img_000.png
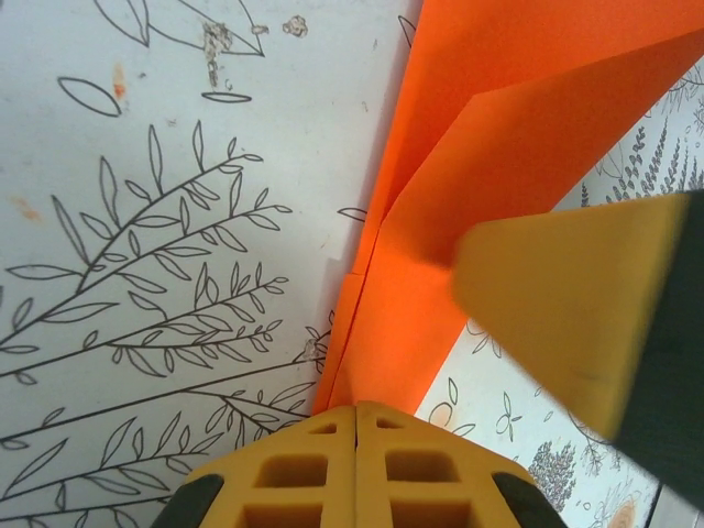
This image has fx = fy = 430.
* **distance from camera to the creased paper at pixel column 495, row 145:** 10.1 centimetres
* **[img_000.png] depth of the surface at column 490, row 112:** 9.8 centimetres
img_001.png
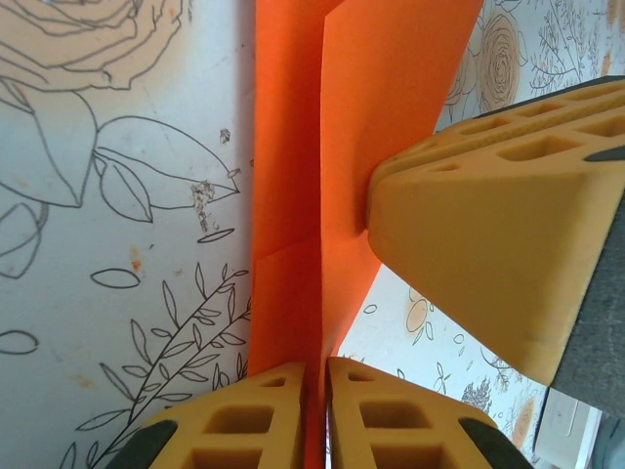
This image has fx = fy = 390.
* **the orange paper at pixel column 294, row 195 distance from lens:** 8.2 centimetres
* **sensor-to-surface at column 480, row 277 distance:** 6.2 centimetres
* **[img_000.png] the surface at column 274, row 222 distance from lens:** 7.7 centimetres
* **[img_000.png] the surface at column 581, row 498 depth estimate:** 18.6 centimetres
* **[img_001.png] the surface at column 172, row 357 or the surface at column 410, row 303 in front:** The surface at column 172, row 357
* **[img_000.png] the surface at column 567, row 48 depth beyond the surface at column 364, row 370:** 2.2 centimetres
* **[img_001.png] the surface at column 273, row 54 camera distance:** 7.2 centimetres
